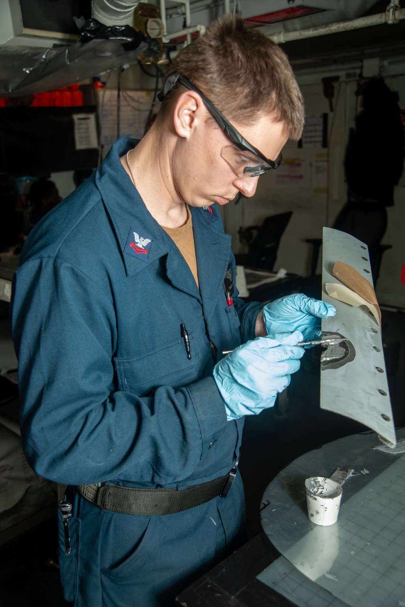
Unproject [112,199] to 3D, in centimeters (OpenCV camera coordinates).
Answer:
(-18, -20, 90)

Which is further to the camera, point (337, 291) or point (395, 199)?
point (395, 199)

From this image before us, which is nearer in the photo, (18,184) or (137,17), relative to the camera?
(137,17)

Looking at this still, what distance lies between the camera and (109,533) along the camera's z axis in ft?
3.12

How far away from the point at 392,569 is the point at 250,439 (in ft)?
6.35

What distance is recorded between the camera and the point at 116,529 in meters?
0.95

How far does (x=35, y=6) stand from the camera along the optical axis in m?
1.94

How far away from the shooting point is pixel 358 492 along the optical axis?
1.11 metres

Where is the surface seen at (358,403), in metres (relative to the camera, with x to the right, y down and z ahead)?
(0.28, 0.18, 0.83)

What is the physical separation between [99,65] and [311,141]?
10.2 ft

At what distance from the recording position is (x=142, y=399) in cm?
88

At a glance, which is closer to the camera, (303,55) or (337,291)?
(337,291)

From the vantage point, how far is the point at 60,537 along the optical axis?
3.44 ft

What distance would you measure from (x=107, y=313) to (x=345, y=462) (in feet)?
2.56

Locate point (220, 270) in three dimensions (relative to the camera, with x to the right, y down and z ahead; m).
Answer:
(0.04, -0.08, 1.12)

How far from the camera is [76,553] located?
1.01 meters

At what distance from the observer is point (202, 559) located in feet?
3.35

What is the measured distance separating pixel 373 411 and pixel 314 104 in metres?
4.67

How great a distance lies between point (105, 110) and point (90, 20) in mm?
2629

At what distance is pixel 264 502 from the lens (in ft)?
3.59

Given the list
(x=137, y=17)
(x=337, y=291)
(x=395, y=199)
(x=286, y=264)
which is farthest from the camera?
(x=286, y=264)

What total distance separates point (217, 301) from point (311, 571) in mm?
585

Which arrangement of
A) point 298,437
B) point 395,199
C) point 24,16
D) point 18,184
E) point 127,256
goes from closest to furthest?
point 127,256
point 24,16
point 298,437
point 18,184
point 395,199
